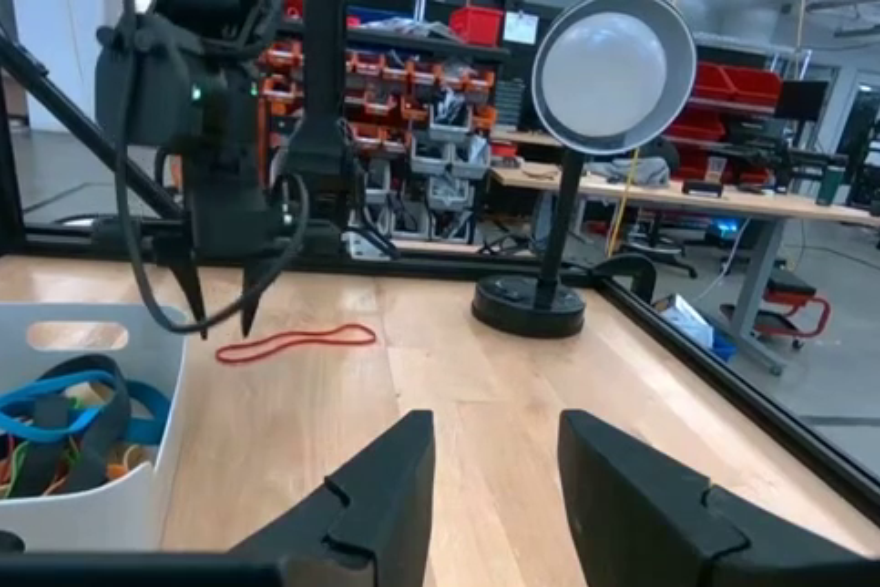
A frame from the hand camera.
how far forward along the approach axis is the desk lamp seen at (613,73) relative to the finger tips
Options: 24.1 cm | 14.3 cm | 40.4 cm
40.4 cm
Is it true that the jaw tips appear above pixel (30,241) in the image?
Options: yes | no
no
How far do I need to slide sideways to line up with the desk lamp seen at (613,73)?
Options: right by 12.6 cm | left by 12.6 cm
right by 12.6 cm
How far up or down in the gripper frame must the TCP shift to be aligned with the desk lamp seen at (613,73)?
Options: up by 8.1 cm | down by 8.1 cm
up by 8.1 cm
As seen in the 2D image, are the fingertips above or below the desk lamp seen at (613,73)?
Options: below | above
below
